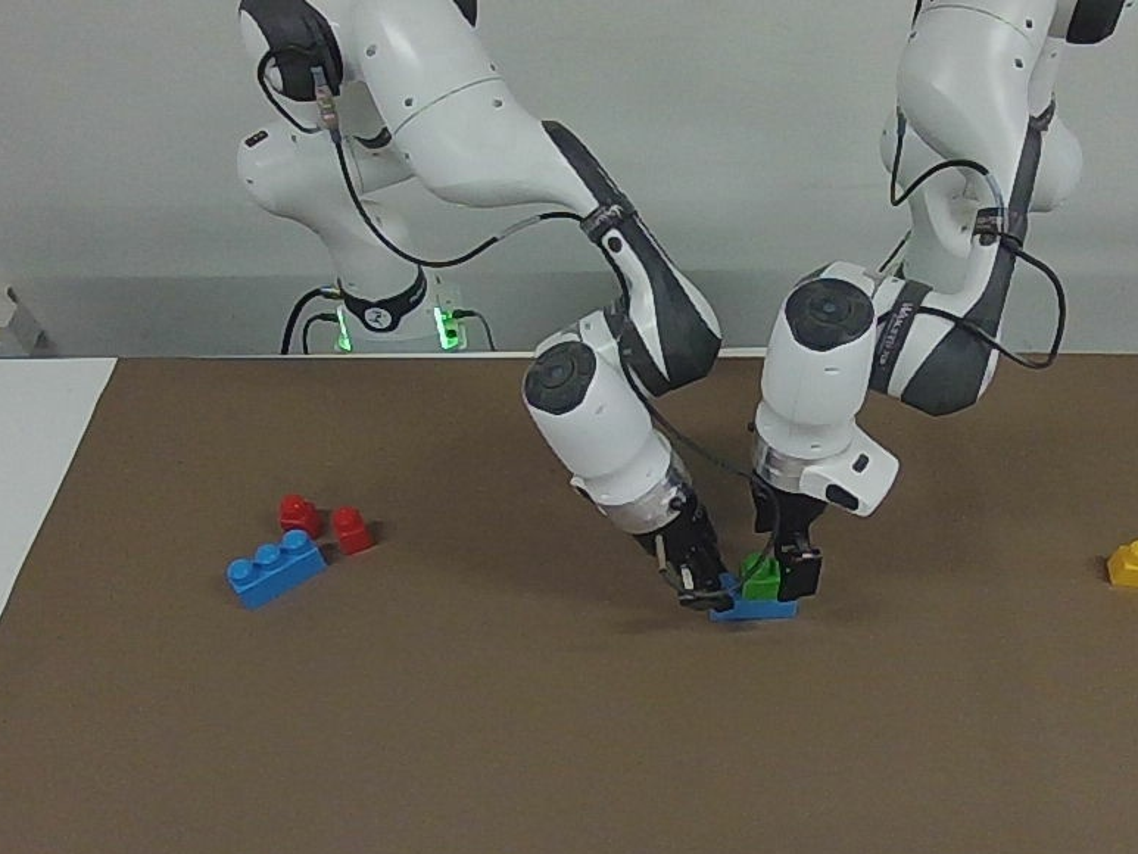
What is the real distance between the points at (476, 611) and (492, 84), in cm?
53.0
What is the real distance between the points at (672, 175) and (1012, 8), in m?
1.073
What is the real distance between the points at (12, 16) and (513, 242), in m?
0.863
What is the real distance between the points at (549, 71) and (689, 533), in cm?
107.6
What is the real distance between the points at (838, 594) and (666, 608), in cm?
19.7
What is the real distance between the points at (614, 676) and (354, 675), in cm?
27.6
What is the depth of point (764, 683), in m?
0.961
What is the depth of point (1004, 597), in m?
1.023
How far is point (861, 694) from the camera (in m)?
0.955
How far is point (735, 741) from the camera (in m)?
0.922
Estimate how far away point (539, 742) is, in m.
0.917
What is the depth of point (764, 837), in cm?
86.6
